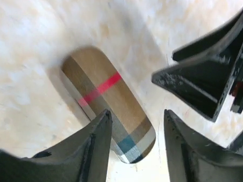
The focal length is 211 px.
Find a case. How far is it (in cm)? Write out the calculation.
Location: (104, 93)
Edge pixels: (72, 52), (146, 155)
Apparent size = √((146 − 72)² + (155 − 52)²) = 127 px
True size ≈ 15.2 cm
Distance = focal length × true size ÷ apparent size = 211 × 15.2 ÷ 127 = 25.3 cm
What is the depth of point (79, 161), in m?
0.07
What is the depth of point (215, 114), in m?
0.20
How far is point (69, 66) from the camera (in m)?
0.23
